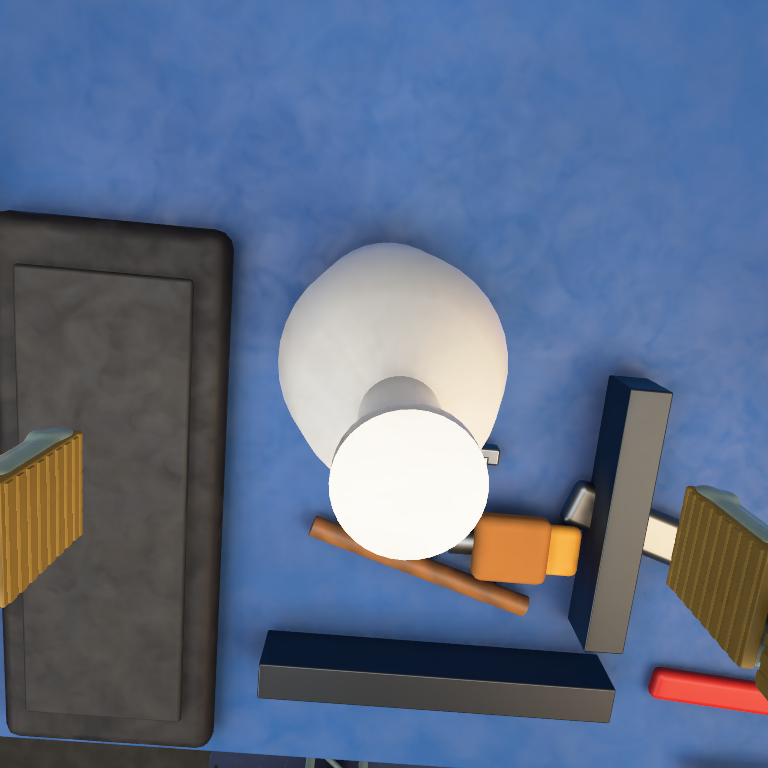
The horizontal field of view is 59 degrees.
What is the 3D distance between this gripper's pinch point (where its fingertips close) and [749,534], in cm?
9.7

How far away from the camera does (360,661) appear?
68.9 cm

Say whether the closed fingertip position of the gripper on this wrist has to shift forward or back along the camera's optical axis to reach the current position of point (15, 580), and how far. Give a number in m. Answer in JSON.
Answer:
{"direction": "back", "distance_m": 0.038}

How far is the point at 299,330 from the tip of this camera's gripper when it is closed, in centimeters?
20.4

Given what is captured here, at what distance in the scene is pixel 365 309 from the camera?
347 millimetres

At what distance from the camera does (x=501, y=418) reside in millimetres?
679

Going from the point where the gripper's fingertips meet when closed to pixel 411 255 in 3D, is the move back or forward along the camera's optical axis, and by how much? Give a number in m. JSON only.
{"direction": "forward", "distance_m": 0.214}

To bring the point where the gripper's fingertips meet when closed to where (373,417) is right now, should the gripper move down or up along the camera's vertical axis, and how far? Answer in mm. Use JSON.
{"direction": "up", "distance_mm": 26}

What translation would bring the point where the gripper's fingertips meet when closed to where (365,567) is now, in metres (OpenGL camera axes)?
(-0.019, -0.157, -0.512)

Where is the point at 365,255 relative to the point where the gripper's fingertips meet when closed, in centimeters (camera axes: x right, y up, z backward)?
(-1.1, 11.7, -21.8)

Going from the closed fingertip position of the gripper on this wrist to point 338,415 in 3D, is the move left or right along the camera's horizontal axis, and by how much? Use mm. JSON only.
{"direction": "left", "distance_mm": 22}

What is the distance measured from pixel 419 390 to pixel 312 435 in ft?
0.284

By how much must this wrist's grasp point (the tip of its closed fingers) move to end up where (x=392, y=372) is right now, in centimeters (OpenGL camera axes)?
(0.4, 4.2, -11.9)

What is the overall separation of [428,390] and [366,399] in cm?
2.9

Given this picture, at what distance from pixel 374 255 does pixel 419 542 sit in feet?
0.730

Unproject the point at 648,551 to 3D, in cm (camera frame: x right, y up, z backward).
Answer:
(27.0, -17.1, -69.2)

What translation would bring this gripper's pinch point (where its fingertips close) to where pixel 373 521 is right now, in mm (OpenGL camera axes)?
(-3, -12, -37)

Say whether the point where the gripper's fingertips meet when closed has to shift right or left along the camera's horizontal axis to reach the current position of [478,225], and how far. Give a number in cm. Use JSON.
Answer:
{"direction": "right", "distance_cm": 8.9}

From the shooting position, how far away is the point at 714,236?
0.641 m

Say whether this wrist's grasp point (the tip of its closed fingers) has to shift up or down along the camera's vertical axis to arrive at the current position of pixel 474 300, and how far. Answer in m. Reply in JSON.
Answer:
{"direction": "up", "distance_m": 0.086}
